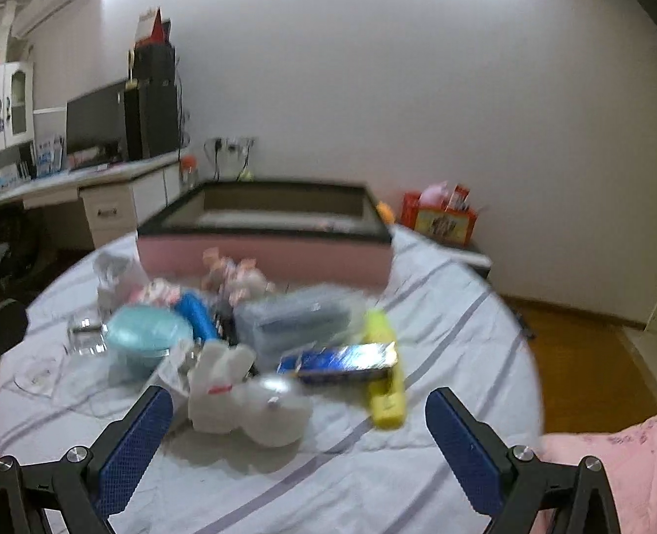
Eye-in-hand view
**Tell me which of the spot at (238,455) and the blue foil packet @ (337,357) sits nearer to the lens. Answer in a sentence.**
The nearer to the camera, of the spot at (238,455) and the blue foil packet @ (337,357), is the spot at (238,455).

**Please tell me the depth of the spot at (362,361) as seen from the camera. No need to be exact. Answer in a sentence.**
As far as I can tell, the spot at (362,361) is 0.19 meters from the camera.

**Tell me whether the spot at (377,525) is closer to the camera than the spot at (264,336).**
Yes

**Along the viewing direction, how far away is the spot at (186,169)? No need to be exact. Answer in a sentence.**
In this image, the depth of the spot at (186,169) is roughly 1.32 meters.

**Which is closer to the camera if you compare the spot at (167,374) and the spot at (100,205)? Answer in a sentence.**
Measured from the camera, the closer of the spot at (167,374) and the spot at (100,205) is the spot at (167,374).

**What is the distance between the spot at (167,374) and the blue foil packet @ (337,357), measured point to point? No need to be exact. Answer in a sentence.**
The actual distance between the spot at (167,374) and the blue foil packet @ (337,357) is close to 0.11 meters.

